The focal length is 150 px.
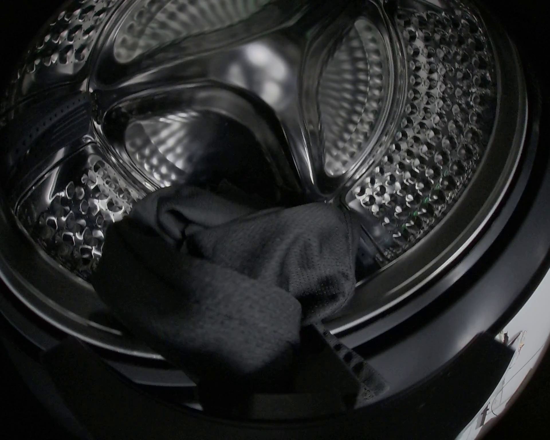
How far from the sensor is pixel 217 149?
0.19 meters

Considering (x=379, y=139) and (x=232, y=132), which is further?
(x=379, y=139)

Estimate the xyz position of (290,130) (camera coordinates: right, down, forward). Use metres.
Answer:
(0.021, -0.121, 0.183)

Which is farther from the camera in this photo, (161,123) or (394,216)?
(394,216)

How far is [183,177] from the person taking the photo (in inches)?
8.43

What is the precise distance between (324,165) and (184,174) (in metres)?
0.24

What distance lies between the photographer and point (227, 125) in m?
0.17

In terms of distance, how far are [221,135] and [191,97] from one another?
2.50 inches

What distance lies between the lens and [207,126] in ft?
0.54

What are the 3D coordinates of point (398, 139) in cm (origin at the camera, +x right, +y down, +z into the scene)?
(22.8, -14.9, 20.4)

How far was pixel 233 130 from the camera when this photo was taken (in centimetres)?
17.3

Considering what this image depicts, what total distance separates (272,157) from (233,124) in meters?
0.07

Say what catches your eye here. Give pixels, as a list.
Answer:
- black garment (241, 275)

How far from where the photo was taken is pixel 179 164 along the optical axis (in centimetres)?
19.9

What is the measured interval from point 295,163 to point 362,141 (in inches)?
6.55

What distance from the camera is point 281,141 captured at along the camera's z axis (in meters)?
0.19

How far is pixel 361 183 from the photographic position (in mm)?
268
